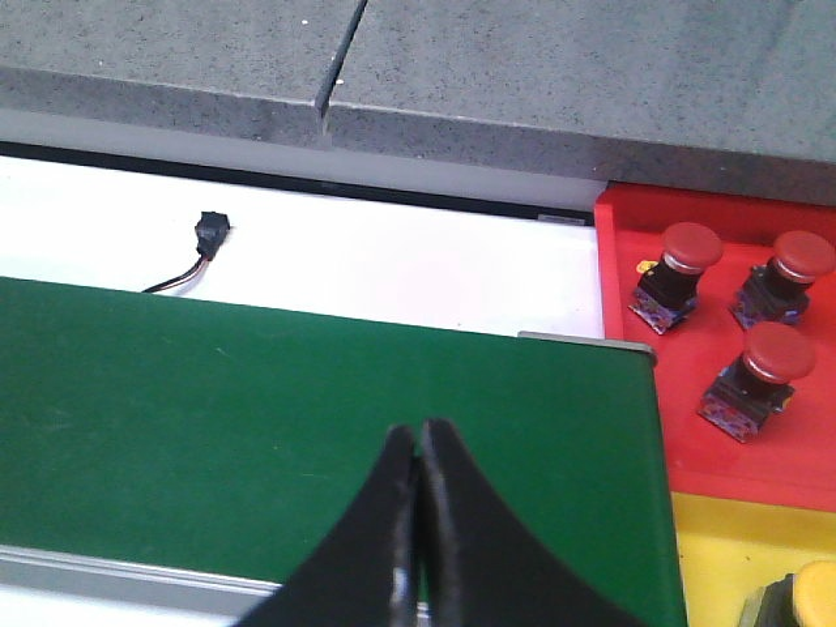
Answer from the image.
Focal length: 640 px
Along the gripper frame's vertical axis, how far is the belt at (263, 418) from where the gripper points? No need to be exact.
10 centimetres down
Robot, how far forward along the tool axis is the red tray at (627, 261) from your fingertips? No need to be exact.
About 38 centimetres
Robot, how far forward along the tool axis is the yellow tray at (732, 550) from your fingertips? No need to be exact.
About 20 centimetres
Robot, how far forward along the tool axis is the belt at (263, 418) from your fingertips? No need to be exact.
About 19 centimetres
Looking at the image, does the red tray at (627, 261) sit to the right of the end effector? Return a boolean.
True
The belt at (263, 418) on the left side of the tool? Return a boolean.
True
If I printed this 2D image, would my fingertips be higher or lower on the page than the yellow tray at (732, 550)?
Higher
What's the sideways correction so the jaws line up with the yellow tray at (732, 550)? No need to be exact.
17 centimetres right
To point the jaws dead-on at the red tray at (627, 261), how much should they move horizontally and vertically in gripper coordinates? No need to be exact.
16 centimetres right, 8 centimetres down
